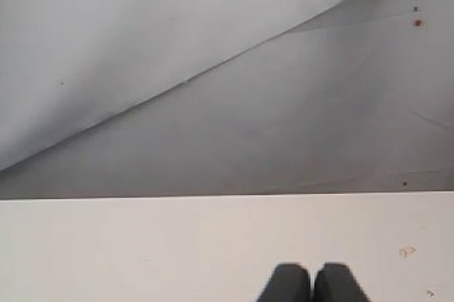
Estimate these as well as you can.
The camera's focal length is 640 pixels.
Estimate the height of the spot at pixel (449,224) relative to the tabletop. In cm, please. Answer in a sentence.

Relative to the tabletop, the height of the spot at pixel (449,224) is 0.0cm.

